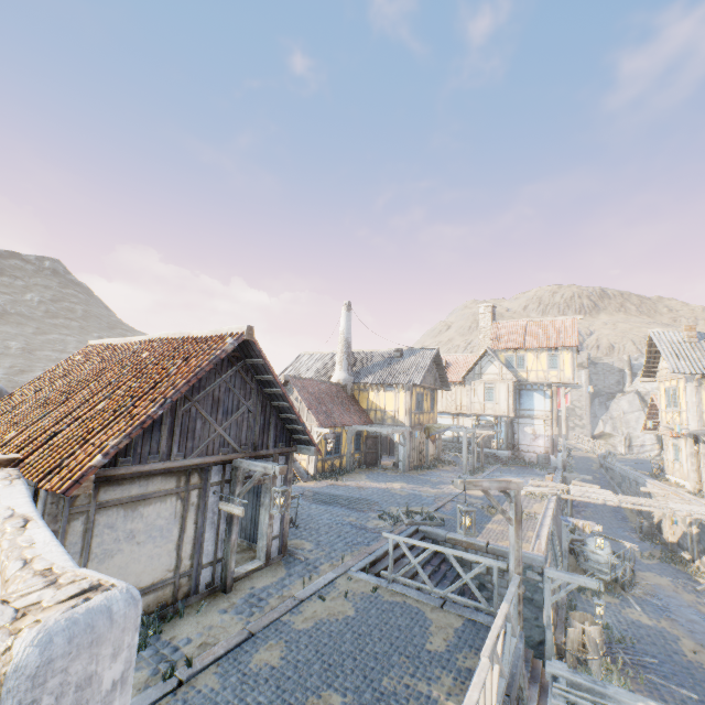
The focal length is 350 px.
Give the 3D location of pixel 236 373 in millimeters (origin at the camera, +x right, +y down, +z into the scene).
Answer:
(-2792, 516, 8469)

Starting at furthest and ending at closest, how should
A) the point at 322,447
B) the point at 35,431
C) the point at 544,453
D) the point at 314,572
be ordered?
the point at 544,453
the point at 322,447
the point at 314,572
the point at 35,431

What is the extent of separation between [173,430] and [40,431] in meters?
2.73

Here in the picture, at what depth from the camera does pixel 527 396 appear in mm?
30891

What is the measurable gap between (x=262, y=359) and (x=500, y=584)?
10.6 metres

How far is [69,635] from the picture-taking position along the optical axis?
1.87 m

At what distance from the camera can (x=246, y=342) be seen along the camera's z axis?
8.23m

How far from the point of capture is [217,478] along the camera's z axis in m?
8.25

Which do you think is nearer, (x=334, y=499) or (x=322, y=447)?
(x=334, y=499)

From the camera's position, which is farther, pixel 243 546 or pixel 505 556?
pixel 505 556

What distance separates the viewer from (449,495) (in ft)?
58.7

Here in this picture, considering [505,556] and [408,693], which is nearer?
[408,693]

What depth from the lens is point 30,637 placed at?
1.78 meters

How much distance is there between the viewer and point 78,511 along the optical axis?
19.4 feet

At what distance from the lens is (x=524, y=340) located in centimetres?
3141

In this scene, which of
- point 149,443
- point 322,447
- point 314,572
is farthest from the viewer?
point 322,447

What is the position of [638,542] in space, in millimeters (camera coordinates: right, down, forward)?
(17967, 11944, 22156)

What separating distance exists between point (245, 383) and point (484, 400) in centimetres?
2752

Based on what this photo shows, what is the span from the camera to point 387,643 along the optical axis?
6.66 m

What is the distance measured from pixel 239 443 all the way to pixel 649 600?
18886 millimetres

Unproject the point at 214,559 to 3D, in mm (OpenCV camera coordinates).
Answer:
(-3174, 4742, 8094)

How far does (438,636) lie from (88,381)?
9746 mm

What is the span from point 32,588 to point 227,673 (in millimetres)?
5226
